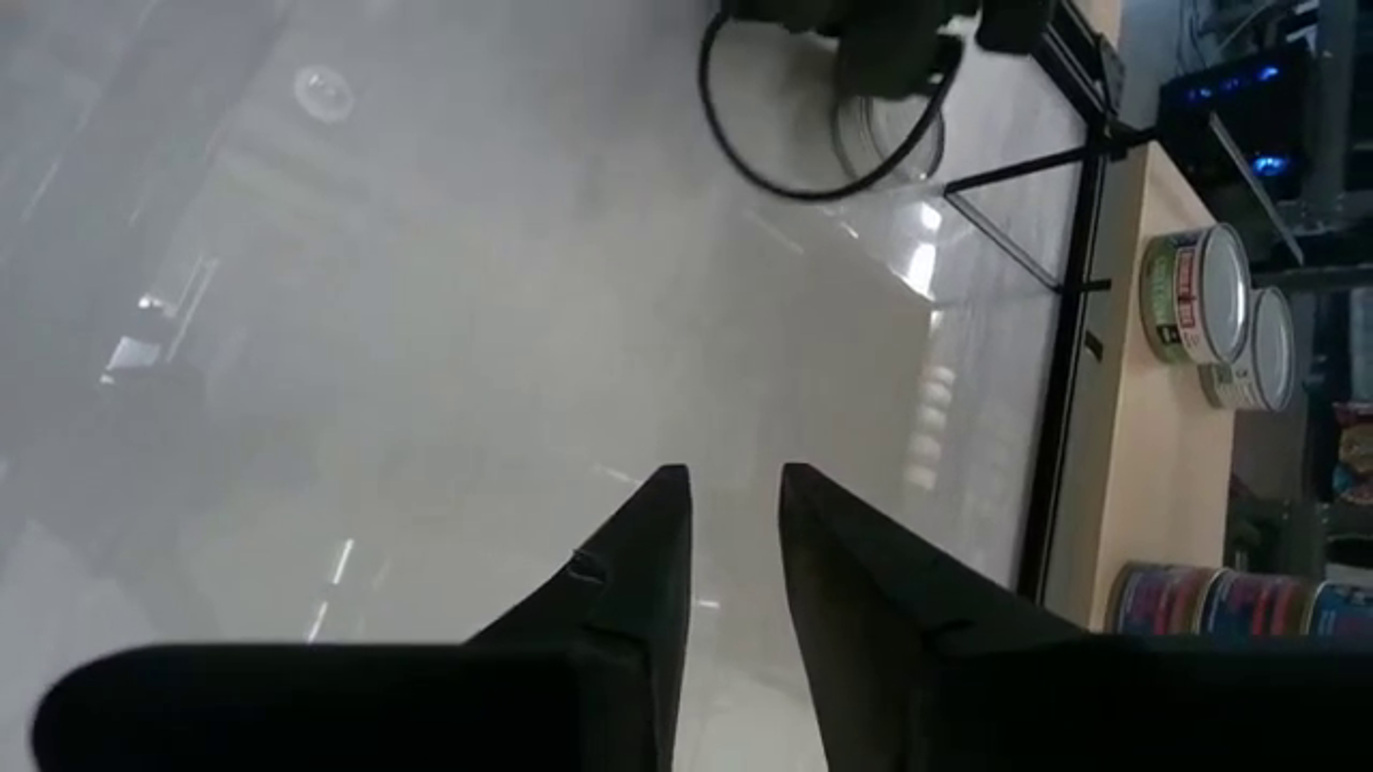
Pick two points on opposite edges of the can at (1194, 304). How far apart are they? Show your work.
Physical size ≈ 8.0 cm
Endpoints: (1194, 230), (1194, 363)
Apparent size = 363 - 230 = 133 px
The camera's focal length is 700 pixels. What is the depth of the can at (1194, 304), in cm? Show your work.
Distance from the camera = focal length × physical size / apparent size = 700 × 8.0 / 133 = 42.1 cm
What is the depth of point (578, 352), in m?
0.36
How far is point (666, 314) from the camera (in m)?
0.40
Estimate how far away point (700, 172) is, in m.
0.42
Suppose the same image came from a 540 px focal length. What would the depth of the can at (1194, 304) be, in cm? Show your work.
Distance from the camera = focal length × physical size / apparent size = 540 × 8.0 / 133 = 32.5 cm
